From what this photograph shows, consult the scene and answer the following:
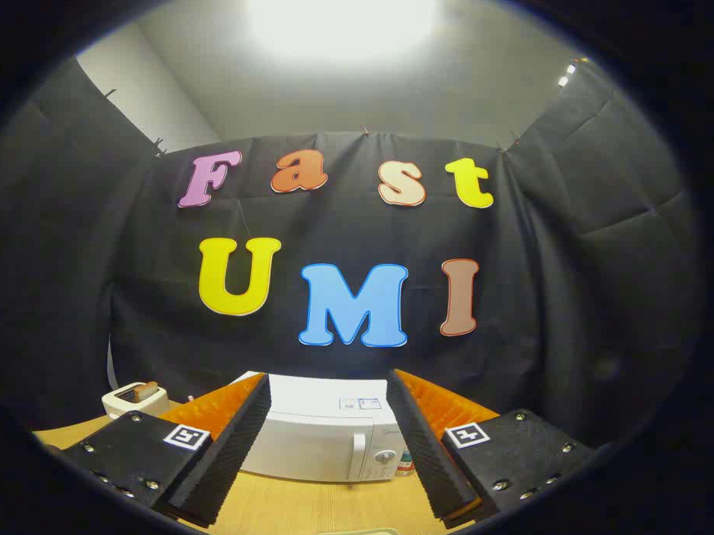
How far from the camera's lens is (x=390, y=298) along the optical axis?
0.785 m

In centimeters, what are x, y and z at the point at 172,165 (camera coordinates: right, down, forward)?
(-87.2, -58.8, 88.0)

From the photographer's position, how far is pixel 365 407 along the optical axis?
0.445 m

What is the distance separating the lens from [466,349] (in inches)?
30.28

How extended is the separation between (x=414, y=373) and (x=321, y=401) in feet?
1.251

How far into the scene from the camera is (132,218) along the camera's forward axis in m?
0.775

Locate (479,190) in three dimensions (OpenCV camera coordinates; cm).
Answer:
(51.5, -36.6, 91.9)

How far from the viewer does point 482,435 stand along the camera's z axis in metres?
0.064

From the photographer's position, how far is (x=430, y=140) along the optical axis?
0.999 m

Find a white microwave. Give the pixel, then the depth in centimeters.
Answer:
(323, 439), 34.6 centimeters

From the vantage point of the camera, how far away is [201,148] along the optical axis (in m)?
0.919

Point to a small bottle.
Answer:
[404, 464]

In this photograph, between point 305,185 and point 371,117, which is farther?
point 371,117

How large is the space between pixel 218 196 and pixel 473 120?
85.78 inches

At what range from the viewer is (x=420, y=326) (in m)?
0.771

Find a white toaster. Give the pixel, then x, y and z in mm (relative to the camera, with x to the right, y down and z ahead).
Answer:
(136, 399), at (-532, 373, 350)

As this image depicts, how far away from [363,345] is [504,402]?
0.623 meters

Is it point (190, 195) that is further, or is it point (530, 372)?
point (190, 195)

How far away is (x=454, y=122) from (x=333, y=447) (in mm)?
2536

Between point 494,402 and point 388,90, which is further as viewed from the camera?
point 388,90

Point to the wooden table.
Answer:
[300, 512]
